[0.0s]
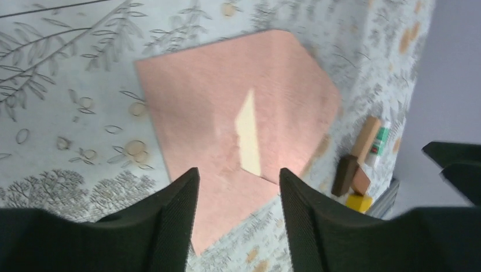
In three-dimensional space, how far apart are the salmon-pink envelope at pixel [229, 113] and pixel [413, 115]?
It comes to 57.3 centimetres.
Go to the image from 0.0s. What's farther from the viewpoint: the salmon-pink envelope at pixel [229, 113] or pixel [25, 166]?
Farther: the salmon-pink envelope at pixel [229, 113]
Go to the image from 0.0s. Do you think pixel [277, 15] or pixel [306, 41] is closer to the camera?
Pixel [277, 15] is closer to the camera.
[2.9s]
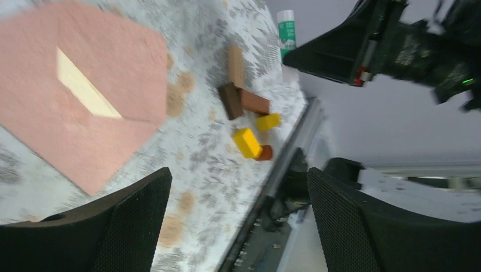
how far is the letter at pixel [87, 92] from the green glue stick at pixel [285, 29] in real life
It comes to 22.8 centimetres.
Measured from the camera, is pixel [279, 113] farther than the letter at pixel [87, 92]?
yes
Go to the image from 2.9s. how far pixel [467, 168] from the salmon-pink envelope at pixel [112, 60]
It's about 90.1 centimetres.
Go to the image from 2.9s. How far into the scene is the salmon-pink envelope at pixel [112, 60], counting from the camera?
Close to 28.2 centimetres.
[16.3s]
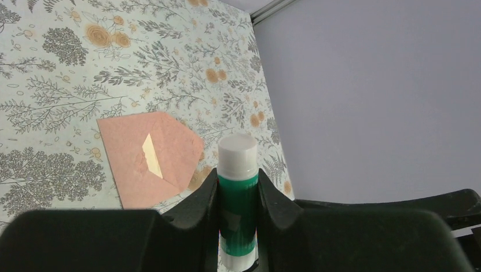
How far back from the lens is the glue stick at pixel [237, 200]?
It's about 11.4 centimetres away.
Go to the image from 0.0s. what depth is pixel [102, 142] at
I'd estimate 13.9 centimetres.
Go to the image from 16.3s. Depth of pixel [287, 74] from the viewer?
Roughly 83.6 centimetres.
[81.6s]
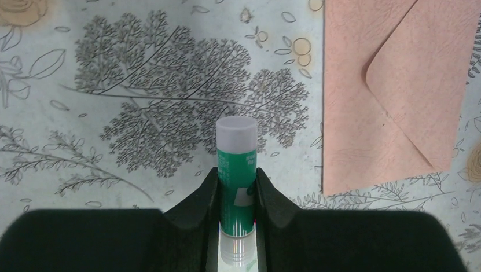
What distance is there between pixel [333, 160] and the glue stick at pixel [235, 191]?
Best guess: 8.7 centimetres.
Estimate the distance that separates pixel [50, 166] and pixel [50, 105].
It's about 3.4 centimetres.
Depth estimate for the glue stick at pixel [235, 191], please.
11.8 centimetres.
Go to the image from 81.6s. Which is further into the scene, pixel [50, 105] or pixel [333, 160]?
It's pixel [333, 160].
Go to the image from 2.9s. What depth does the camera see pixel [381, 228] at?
Pixel [381, 228] sits about 7.2 centimetres away.
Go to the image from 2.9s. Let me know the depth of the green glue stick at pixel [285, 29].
28.5 centimetres or so.
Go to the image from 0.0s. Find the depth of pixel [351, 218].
About 7.1 centimetres.
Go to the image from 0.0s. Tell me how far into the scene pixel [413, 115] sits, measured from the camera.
It's about 57.9 centimetres away.
